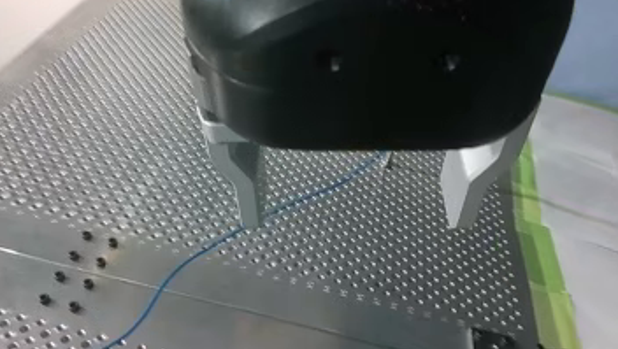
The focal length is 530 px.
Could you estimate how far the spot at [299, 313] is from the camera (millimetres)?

577

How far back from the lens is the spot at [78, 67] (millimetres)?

849

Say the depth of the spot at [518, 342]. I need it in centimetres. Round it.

60

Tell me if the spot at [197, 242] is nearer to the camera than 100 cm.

yes

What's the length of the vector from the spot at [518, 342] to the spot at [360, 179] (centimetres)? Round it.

30

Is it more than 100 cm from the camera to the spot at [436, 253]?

no

